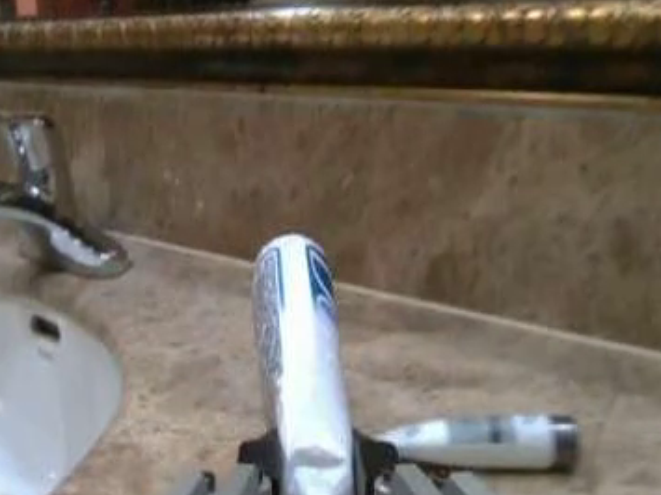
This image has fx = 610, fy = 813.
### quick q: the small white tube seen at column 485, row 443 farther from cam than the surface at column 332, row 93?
No.

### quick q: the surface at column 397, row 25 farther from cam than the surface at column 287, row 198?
No.

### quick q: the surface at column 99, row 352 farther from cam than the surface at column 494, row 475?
Yes.

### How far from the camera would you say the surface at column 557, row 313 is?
45.6 cm.

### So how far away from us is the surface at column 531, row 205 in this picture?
44.9 cm.

